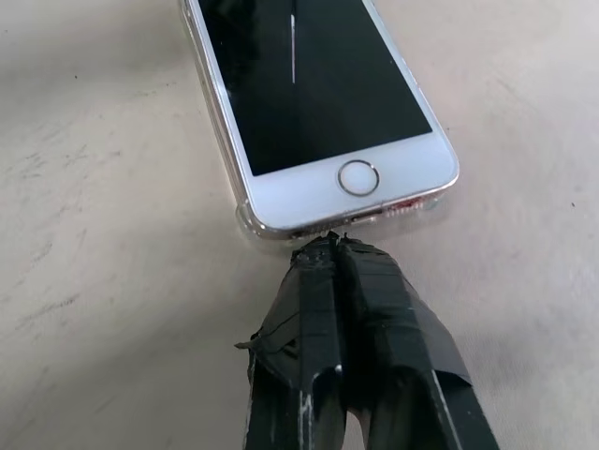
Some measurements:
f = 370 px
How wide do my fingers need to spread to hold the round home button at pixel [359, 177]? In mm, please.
A gripper closing on the round home button at pixel [359, 177] needs an opening of about 11 mm.

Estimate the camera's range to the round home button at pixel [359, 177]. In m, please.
Looking through the camera, the round home button at pixel [359, 177] is about 0.100 m away.

